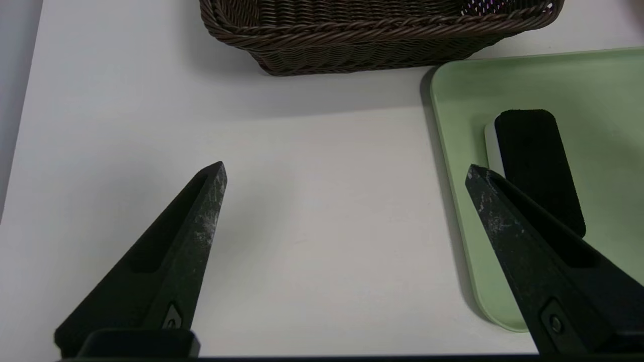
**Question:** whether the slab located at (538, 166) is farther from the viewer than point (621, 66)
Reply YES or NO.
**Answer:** NO.

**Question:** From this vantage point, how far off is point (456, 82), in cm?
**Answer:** 34.7 cm.

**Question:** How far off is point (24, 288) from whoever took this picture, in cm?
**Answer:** 28.5 cm.

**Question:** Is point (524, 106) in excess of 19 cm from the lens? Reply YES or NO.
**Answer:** YES.

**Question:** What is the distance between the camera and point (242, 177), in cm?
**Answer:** 31.7 cm.

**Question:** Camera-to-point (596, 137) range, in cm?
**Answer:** 33.2 cm.

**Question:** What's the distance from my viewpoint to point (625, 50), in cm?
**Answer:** 35.7 cm.

